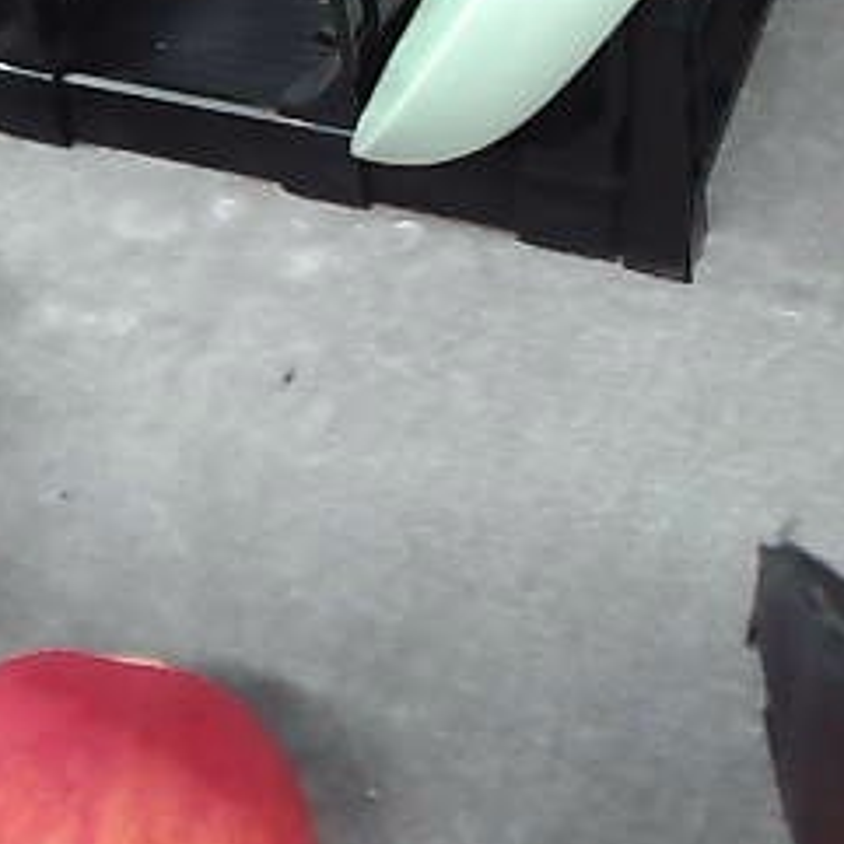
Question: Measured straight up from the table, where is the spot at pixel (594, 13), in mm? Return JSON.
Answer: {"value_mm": 101}

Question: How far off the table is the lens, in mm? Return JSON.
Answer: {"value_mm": 296}

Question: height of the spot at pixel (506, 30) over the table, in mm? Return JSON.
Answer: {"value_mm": 102}

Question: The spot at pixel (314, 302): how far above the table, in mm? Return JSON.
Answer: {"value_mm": 0}

